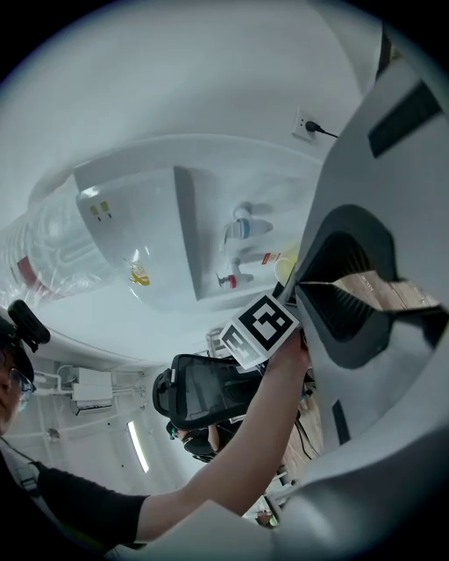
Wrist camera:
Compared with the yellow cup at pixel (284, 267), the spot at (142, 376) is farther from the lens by 2.389 meters.
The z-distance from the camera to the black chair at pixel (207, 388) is 0.555 meters.
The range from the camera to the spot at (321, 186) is 0.058 meters.
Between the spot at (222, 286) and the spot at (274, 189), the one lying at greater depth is the spot at (222, 286).
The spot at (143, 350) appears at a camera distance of 1.410 meters.
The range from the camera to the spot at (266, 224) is 0.152 meters.
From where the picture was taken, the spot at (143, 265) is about 0.156 meters away.
